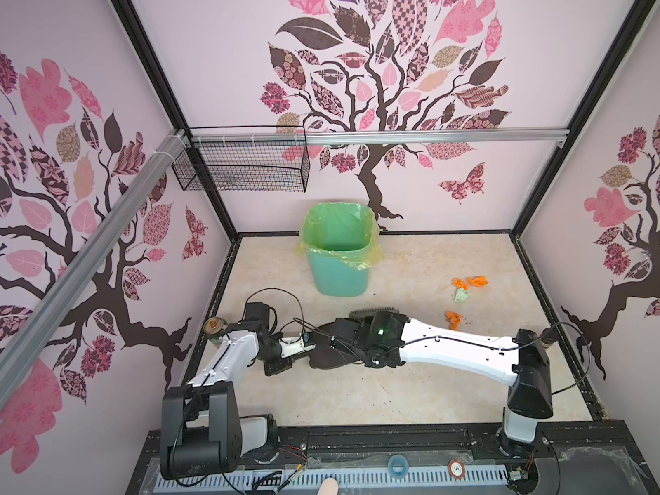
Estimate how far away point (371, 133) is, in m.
0.947
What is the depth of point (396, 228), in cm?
124.8
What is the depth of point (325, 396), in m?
0.841
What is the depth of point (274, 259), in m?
1.154
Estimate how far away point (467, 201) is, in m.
1.183
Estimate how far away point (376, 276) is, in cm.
110.9
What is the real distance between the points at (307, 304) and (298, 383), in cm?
25.7
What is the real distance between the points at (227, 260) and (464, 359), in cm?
104.2
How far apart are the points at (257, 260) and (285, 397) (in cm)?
52.6
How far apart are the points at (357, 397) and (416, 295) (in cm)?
38.9
